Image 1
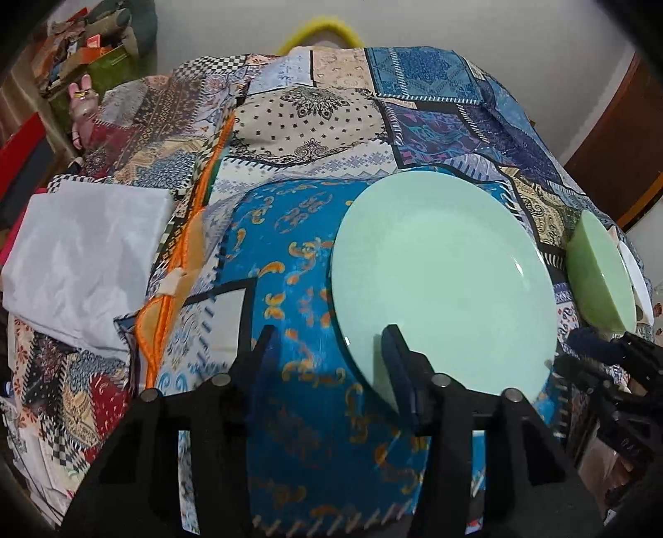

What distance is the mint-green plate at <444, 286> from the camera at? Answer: 15.1 cm
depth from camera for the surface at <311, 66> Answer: 43.6 cm
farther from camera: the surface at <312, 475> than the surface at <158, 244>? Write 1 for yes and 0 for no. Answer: 0
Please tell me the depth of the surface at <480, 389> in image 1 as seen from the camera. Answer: 12.2 cm
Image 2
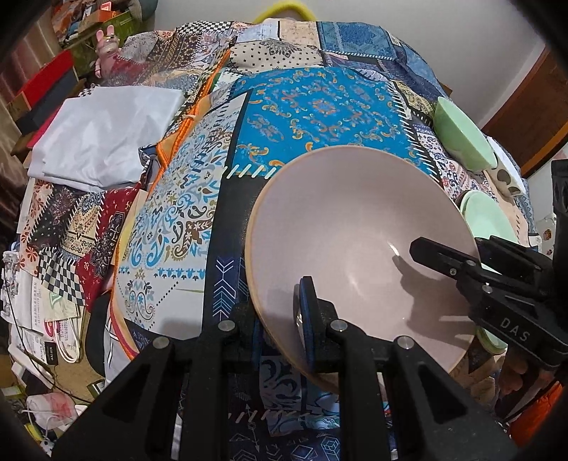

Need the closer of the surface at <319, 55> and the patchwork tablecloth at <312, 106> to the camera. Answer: The patchwork tablecloth at <312, 106>
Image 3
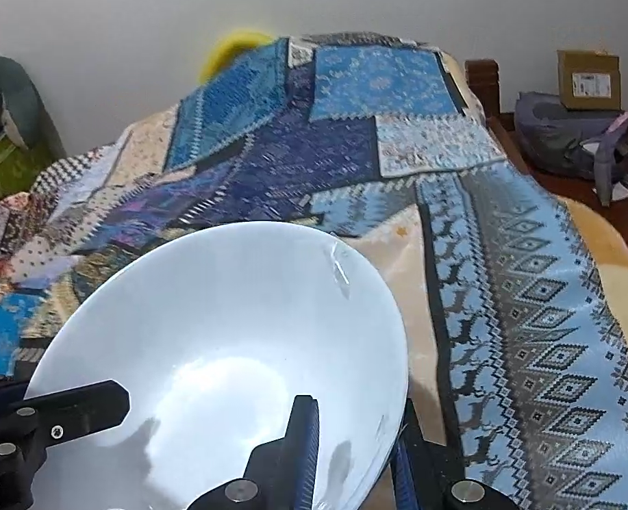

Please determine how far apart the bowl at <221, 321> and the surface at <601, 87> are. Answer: 133.8 cm
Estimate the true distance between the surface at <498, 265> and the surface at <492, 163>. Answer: 20.4 cm
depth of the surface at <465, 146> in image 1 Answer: 30.4 cm
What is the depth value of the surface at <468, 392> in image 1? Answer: 7.0 cm
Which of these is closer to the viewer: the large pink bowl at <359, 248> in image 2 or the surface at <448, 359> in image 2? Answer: The surface at <448, 359> in image 2
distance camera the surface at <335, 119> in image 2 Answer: 22.3 cm
